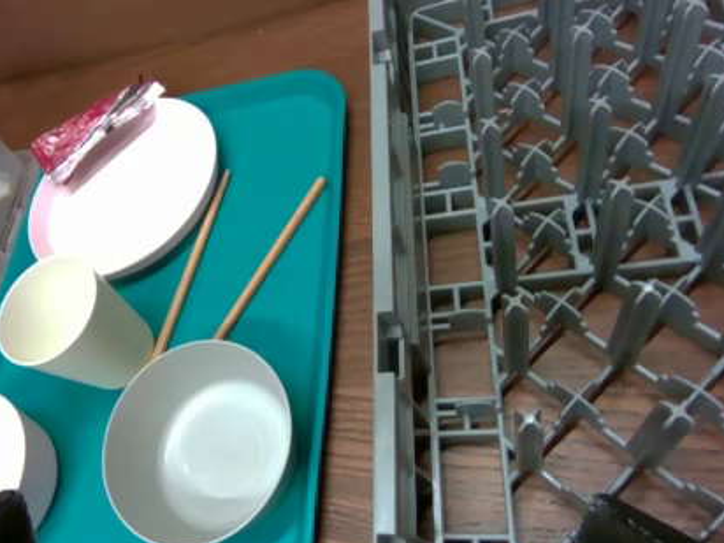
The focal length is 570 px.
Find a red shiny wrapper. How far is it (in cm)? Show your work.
Position in the image: (58, 148)
Edges: (42, 168), (138, 83)
Size in pixels = √((138 − 42)² + (168 − 83)²) = 128 px
True size ≈ 11.7 cm
Distance = focal length × true size / size in pixels = 570 × 11.7 / 128 = 52.1 cm
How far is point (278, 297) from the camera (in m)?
0.400
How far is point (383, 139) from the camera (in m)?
0.303
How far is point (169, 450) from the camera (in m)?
0.370
